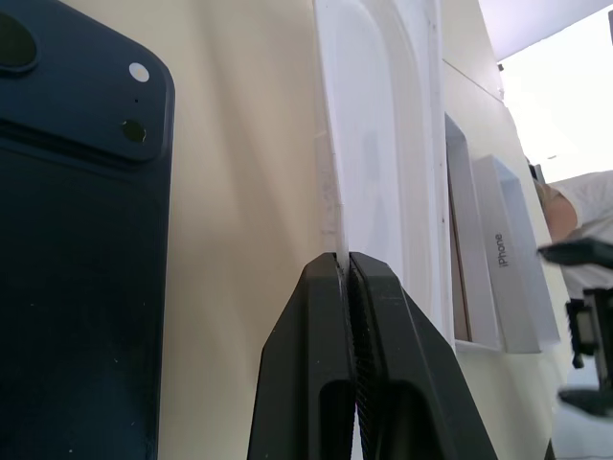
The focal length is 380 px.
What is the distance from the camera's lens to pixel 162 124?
129 mm

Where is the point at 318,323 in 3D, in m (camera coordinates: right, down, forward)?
(0.002, 0.016, 0.066)

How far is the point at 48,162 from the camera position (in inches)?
4.02

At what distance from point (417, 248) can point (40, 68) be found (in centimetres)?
14.4

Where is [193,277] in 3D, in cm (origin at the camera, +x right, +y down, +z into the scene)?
(-3.9, 1.6, 13.1)

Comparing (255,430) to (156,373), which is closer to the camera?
(255,430)

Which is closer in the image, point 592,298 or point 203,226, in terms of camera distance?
point 203,226

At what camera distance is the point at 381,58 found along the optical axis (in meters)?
0.159

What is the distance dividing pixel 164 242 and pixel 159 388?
43 millimetres

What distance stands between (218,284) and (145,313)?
3.3cm

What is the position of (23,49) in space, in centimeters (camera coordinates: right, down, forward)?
(-7.8, -5.0, 10.2)

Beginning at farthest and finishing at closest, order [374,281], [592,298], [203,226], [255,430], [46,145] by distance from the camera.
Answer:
[592,298], [203,226], [46,145], [374,281], [255,430]

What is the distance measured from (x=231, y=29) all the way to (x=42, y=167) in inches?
4.78

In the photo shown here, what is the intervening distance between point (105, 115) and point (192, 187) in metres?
0.038

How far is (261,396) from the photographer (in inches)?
2.32

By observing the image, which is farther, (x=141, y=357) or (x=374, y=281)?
(x=141, y=357)

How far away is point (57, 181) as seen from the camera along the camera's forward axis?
0.103 m

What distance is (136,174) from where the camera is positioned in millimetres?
119

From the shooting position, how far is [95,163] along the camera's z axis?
0.364ft

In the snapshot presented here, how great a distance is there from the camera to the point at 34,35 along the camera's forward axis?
105 millimetres

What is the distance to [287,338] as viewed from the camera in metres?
0.066

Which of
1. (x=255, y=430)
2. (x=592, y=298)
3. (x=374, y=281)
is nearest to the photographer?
(x=255, y=430)

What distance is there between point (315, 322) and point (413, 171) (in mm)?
114
